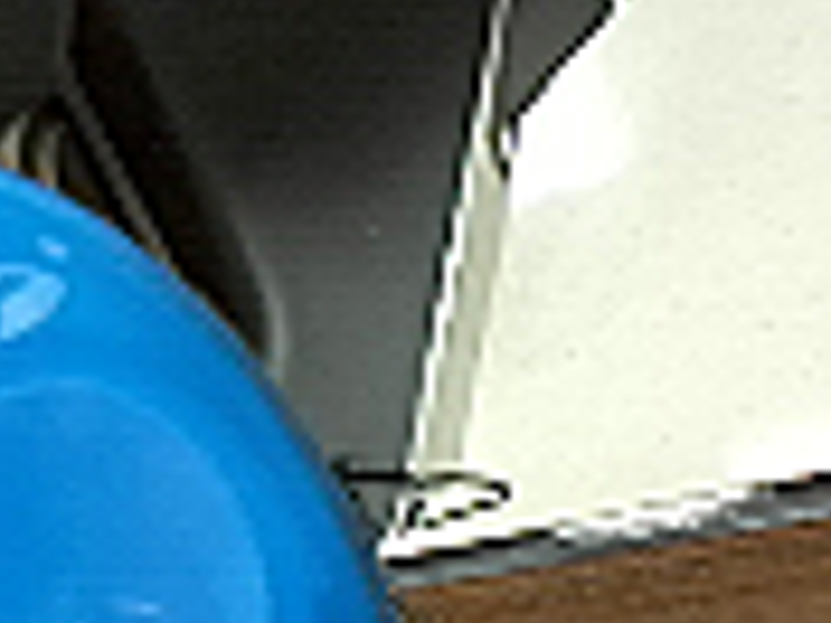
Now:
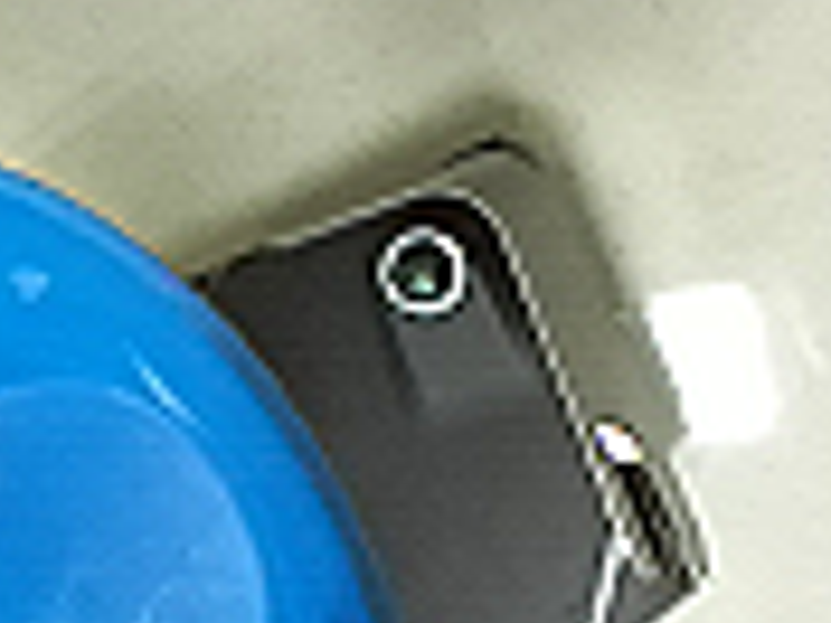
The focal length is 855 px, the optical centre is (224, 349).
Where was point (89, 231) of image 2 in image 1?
moved
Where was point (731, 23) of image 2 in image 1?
out of view
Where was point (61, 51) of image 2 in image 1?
out of view
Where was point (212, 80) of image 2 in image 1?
out of view
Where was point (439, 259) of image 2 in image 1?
out of view
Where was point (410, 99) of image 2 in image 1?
out of view
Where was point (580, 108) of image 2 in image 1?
out of view
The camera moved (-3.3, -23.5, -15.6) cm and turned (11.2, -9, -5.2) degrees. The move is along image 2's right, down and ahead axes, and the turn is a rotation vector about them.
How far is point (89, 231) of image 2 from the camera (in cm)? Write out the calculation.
In image 1: it moved, so can't triangulate
Estimated depth ≈ 14.1 cm
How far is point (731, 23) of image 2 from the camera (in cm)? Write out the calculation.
In image 1: out of view, so can't triangulate
Estimated depth ≈ 70.0 cm
